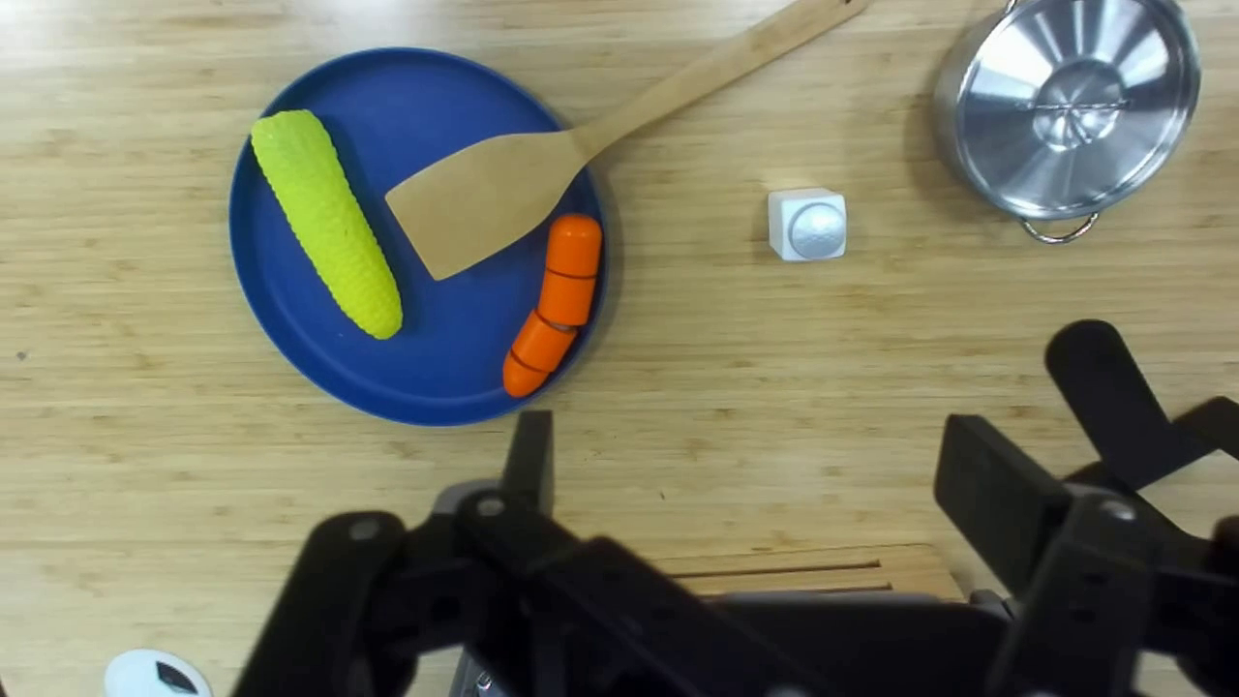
(1) Seen from the camera, which is farther off, the pot or the blue plate?
[A] the blue plate
[B] the pot
Solution: A
(2) Longest side of the yellow corn cob — how long?
[A] 30.5 cm
[B] 14.7 cm
Solution: B
(3) I need the width of the yellow corn cob.
[A] 4.2 cm
[B] 1.6 cm
[C] 6.7 cm
[D] 2.6 cm
Solution: A
(4) Compute the norm of the vector from the pot at (1069, 80) to the wooden spatula at (470, 204).
[A] 33.1 cm
[B] 18.3 cm
[C] 59.9 cm
Solution: A
(5) How far away does the wooden spatula sit from the point where this was shot?
[A] 42.5 cm
[B] 9.2 cm
[C] 4.2 cm
[D] 19.7 cm
Solution: A
